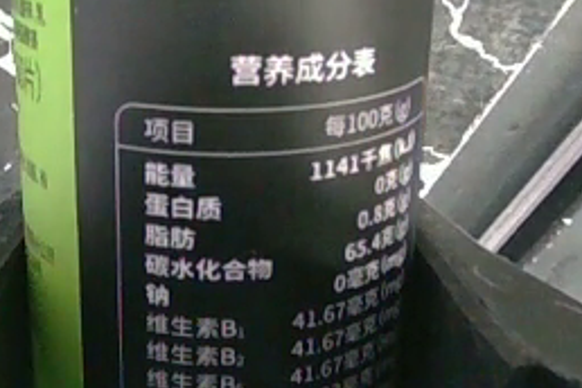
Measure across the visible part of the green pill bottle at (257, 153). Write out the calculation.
True size: about 4.5 cm
Edge pixels: (23, 153), (420, 153)
Apparent size = 420 - 23 = 397 px
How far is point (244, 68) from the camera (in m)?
0.085
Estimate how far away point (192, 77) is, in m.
0.085
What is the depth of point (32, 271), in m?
0.105
